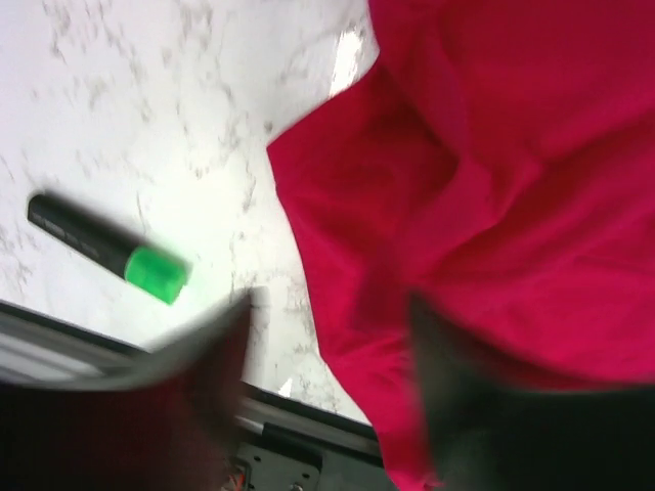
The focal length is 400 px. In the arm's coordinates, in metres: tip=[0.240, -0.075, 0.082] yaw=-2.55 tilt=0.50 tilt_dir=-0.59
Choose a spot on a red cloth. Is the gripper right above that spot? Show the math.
Red cloth: pixel (491, 154)
Going straight down, the gripper lands at: (354, 235)
Offset right in the image ≈ 0.061 m
Offset up in the image ≈ 0.042 m
Image right, in the arm's axes = (cos(yaw), sin(yaw)) = (cos(-2.55), sin(-2.55)) = (-0.830, -0.558)
Image up, in the arm's axes = (-sin(yaw), cos(yaw)) = (0.558, -0.830)
Move = offset right * image right + offset up * image up = 0.061 * (-0.830, -0.558) + 0.042 * (0.558, -0.830) = (-0.027, -0.069) m
New position = tip + move = (0.240, -0.075) + (-0.027, -0.069) = (0.213, -0.144) m
Distance to move = sqrt((-0.027)^2 + (-0.069)^2) = 0.074 m
Lined up (within 0.02 m)? 0.074 >= 0.02, so no
